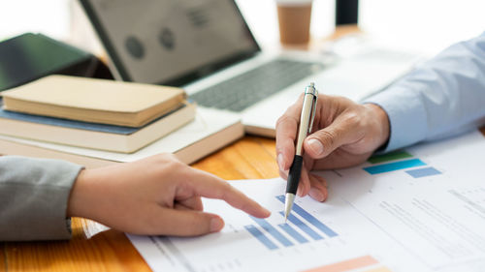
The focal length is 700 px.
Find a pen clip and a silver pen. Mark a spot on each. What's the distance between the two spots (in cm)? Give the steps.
Pen clip: at (312, 105), depth ≈ 71.9 cm
Silver pen: at (299, 145), depth ≈ 69.2 cm
Difference across the image ≈ 4.3 cm
Depth difference = 71.9 - 69.2 = 2.7 cm
Distance = √(difference across the image² + depth difference²) = √(4.3² + 2.7²) = 5.1 cm
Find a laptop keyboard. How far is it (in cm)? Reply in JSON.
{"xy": [255, 84], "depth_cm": 98.6}
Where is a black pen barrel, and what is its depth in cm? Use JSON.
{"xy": [294, 175], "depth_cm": 66.7}
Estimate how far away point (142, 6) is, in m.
1.01
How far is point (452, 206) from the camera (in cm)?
66.0
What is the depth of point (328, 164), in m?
0.75
